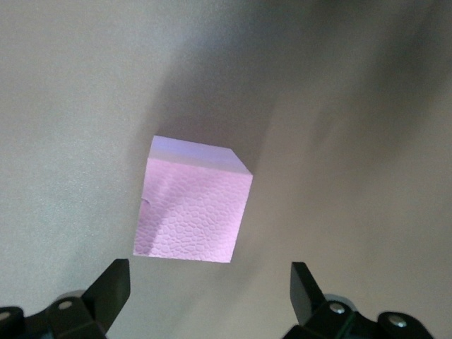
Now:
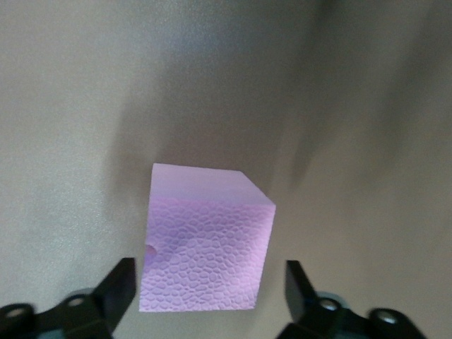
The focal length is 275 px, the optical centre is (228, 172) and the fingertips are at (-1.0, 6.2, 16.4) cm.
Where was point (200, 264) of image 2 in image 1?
[186, 219]
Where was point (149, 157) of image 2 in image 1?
[151, 131]
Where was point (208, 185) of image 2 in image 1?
[199, 156]
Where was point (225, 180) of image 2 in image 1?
[215, 154]
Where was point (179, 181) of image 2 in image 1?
[175, 150]
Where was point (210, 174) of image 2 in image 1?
[202, 148]
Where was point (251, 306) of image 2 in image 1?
[227, 260]
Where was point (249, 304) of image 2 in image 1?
[226, 258]
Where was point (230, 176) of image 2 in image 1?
[219, 151]
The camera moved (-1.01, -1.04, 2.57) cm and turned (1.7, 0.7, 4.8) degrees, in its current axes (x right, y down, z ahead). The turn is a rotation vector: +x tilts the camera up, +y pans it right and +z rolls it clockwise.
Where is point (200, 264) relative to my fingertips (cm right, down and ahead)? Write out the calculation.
Match in image 1: (186, 219)
Lens distortion: small
Without the rotation = (186, 219) rotated by (-1.7, -0.7, -4.8) degrees = (187, 231)
Parallax in y = 231 - 264 = -33 px
Pixels from centre = 231 - 172 = 59 px
Depth = (focal length * move down - pixels from centre * move ahead) / parallax = (275 * (-1.04) - 59 * 2.57) / (-33) = (-286 - 151.63) / (-33) = -437.63 / (-33) = 13.3 cm
Right of the camera = (x - centre x) * depth / focal length = (200 - 228) * 13.3 / 275 = -1.4 cm
Down from the camera = (y - centre y) * depth / focal length = (264 - 172) * 13.3 / 275 = 4.4 cm
From the fingertips = (right, down, depth) - fingertips = (-1.4, 4.4, 13.3) - (-1.0, 6.2, 16.4) = (-0.4, -1.8, -3.1) cm
Between the fingers? no
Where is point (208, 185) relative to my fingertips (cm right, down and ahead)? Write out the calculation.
Match in image 1: (199, 156)
Lens distortion: small
Without the rotation = (199, 156) rotated by (-1.7, -0.7, -4.8) degrees = (195, 167)
Parallax in y = 167 - 185 = -18 px
Pixels from centre = 167 - 172 = -5 px
Depth = (focal length * move down - pixels from centre * move ahead) / parallax = (275 * (-1.04) - (-5) * 2.57) / (-18) = (-286 - (-12.85)) / (-18) = -273.15 / (-18) = 15.2 cm
Right of the camera = (x - centre x) * depth / focal length = (208 - 228) * 15.2 / 275 = -1.1 cm
Down from the camera = (y - centre y) * depth / focal length = (185 - 172) * 15.2 / 275 = 0.7 cm
From the fingertips = (right, down, depth) - fingertips = (-1.1, 0.7, 15.2) - (-1.0, 6.2, 16.4) = (-0.1, -5.5, -1.2) cm
Between the fingers? no
